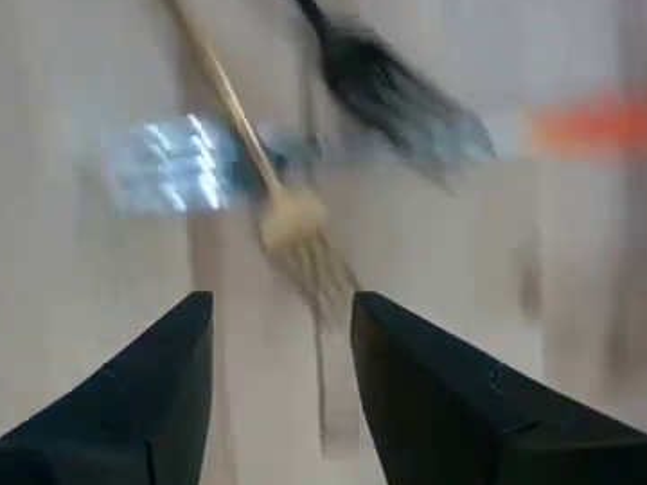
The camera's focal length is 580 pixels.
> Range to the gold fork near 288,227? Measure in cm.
21.4 centimetres
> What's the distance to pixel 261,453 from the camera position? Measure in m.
0.223 metres
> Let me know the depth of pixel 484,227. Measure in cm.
22.9 centimetres
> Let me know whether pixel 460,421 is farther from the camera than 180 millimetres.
no
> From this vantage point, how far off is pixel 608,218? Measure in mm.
239 millimetres
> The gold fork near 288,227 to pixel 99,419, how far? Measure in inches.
6.2 inches
